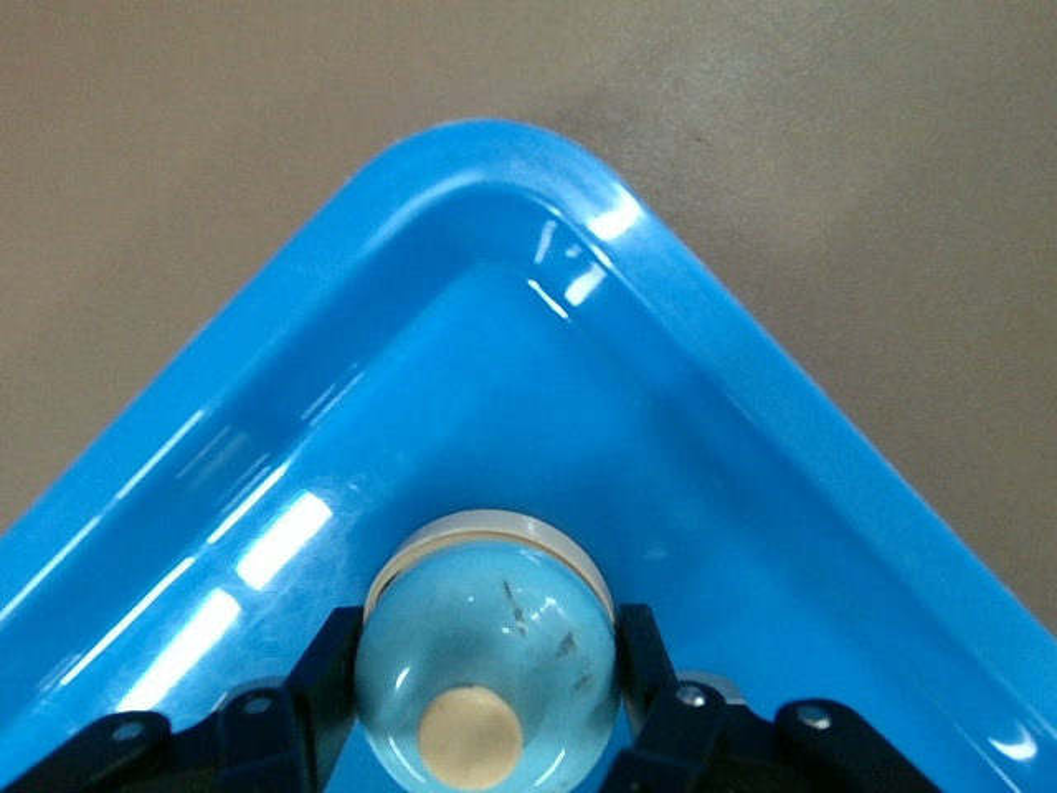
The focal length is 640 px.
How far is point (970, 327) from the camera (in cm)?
15.6
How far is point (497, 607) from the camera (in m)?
0.127
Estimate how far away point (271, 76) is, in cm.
15.7
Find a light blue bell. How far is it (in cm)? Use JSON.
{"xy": [491, 638], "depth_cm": 12.5}
